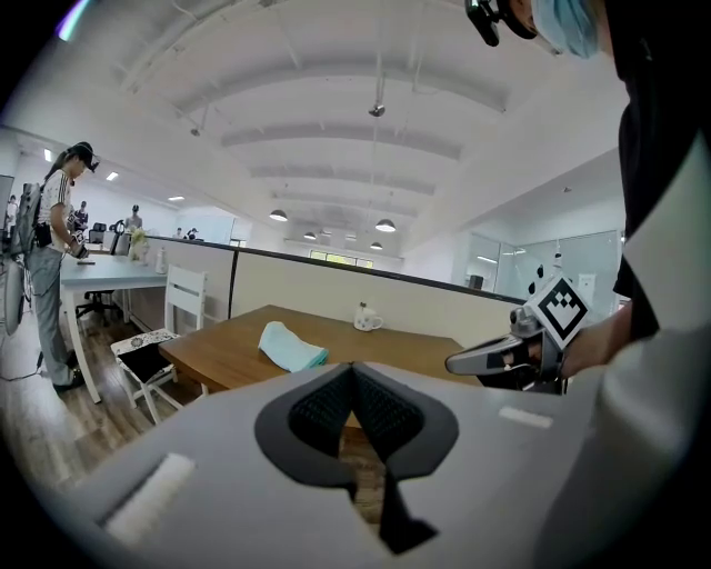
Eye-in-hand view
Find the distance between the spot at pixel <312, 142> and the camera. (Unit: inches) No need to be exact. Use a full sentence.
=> The estimated depth of the spot at pixel <312, 142> from the camera is 116 inches.
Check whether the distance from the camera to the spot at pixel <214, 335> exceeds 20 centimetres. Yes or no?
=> Yes
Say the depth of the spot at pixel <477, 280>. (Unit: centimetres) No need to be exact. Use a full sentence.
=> From the lens, the spot at pixel <477, 280> is about 231 centimetres away.
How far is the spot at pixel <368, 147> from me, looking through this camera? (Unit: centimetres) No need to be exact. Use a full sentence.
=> The estimated depth of the spot at pixel <368, 147> from the camera is 301 centimetres.
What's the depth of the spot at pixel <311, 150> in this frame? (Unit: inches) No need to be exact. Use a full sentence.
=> The spot at pixel <311, 150> has a depth from the camera of 126 inches.
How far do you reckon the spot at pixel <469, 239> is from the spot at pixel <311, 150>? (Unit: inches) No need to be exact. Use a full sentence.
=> From the spot at pixel <469, 239> to the spot at pixel <311, 150> it is 167 inches.
